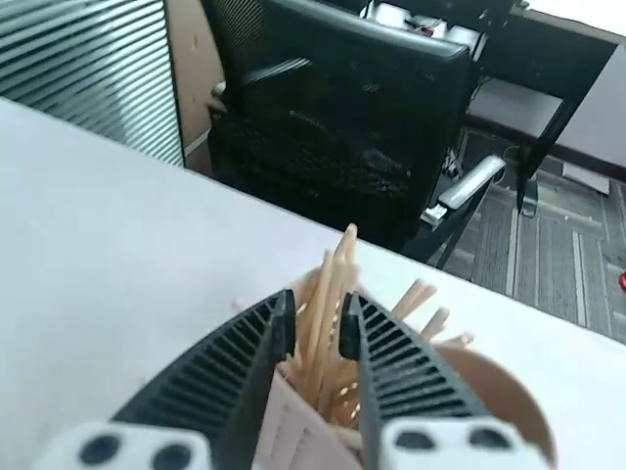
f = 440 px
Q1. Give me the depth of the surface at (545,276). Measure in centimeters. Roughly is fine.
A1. 155 cm or so.

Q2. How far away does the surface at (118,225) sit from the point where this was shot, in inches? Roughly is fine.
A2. Depth: 18 in.

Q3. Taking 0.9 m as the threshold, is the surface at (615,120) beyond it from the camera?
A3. yes

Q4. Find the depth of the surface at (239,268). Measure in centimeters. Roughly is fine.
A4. Somewhere near 45 cm.

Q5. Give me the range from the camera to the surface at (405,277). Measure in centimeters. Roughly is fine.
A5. Around 46 cm.

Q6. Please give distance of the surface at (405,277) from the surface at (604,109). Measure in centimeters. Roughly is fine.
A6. Just about 188 cm.

